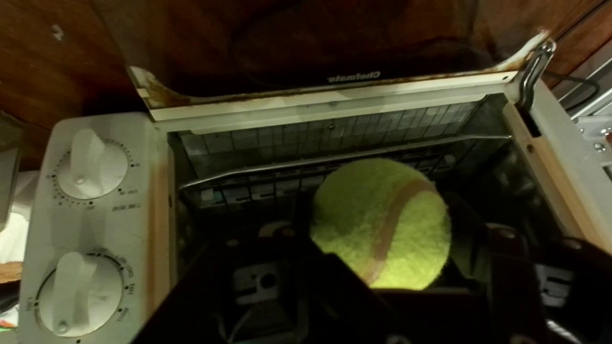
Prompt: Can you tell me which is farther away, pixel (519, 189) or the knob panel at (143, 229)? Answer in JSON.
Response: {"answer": "pixel (519, 189)"}

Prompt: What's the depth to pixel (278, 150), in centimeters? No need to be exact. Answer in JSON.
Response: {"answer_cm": 32}

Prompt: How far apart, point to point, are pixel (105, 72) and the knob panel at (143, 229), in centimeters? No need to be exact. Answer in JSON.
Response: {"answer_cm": 11}

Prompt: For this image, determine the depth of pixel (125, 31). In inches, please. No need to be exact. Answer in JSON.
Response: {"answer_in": 8}

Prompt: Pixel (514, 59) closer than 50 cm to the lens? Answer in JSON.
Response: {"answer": true}

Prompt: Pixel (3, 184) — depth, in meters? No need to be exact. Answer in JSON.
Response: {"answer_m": 0.23}

